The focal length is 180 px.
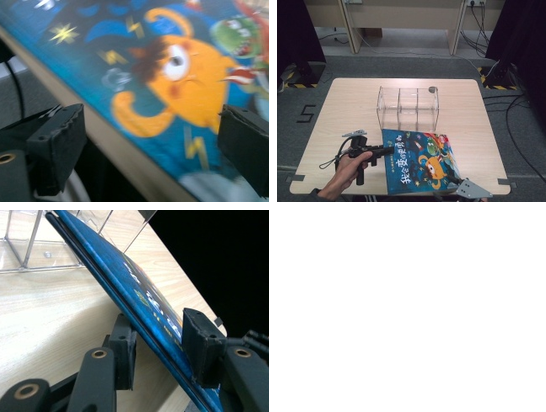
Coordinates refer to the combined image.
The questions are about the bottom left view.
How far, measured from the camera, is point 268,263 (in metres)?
0.718

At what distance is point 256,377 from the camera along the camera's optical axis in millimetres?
54

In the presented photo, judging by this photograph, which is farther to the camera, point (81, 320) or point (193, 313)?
point (81, 320)

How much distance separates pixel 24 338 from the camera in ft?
0.615

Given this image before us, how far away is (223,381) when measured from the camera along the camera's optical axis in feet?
0.230

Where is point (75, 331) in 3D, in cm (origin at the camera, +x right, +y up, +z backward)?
(-7.1, -2.5, -22.5)

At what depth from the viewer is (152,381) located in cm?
25.6

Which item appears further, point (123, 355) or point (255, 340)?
point (255, 340)

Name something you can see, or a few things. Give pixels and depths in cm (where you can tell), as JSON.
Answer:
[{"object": "book", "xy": [104, 269], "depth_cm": 9.0}, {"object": "clear box", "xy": [16, 248]}]

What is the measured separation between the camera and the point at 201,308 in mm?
486

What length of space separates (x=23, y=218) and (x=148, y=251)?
29.6 cm

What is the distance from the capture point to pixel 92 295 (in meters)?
0.270

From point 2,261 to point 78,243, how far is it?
6.77 inches

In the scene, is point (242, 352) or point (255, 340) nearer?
point (242, 352)

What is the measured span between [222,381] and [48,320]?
194 millimetres

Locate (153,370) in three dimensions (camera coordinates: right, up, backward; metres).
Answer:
(0.028, -0.087, -0.267)

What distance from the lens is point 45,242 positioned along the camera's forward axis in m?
0.266

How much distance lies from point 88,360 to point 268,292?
0.902m
